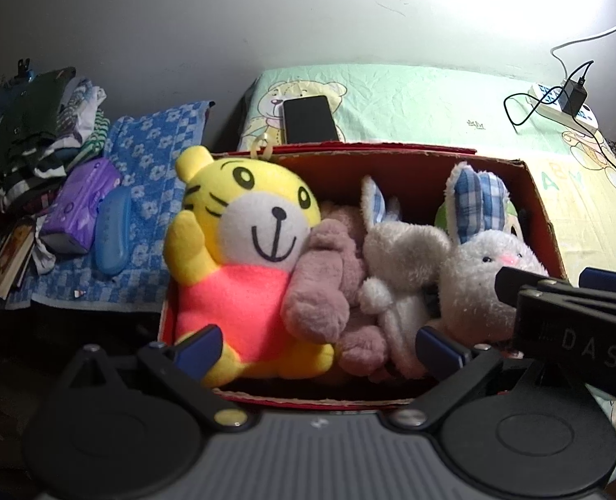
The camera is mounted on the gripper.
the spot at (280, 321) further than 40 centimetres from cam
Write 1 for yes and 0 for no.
0
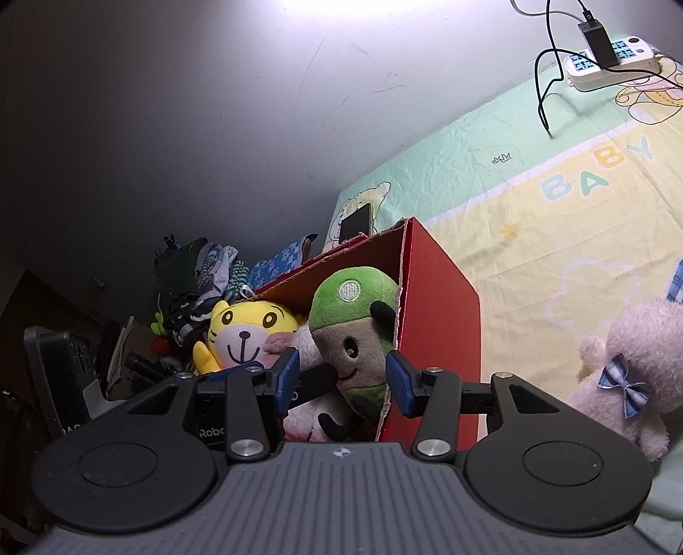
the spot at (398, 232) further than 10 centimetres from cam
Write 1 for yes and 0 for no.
1
